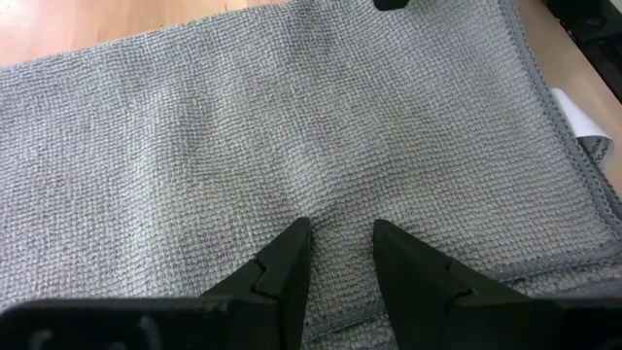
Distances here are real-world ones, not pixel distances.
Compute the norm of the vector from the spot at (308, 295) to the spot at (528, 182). 8.1 centimeters
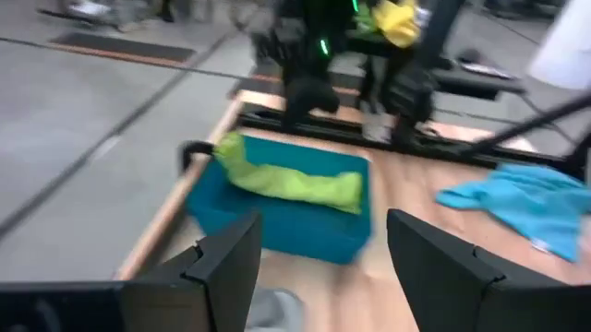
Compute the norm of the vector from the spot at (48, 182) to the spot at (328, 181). 173.1 centimeters
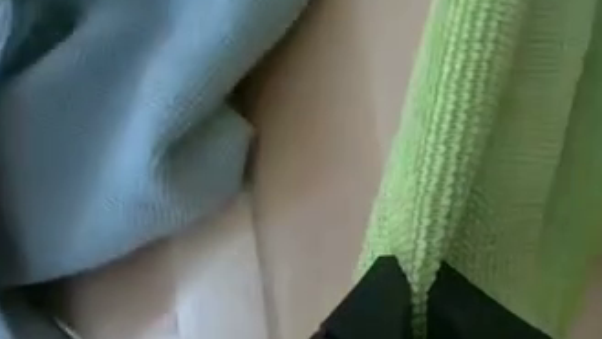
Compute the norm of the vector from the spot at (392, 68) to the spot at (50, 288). 17.0 centimeters
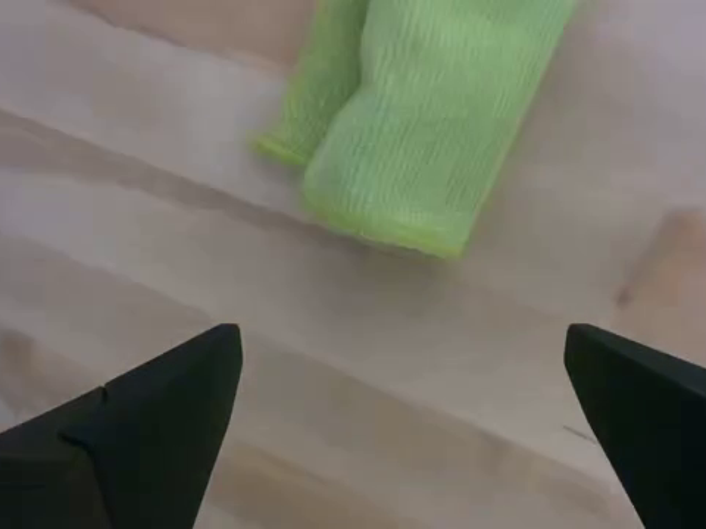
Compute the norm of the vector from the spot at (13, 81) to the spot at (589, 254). 23.7 centimeters
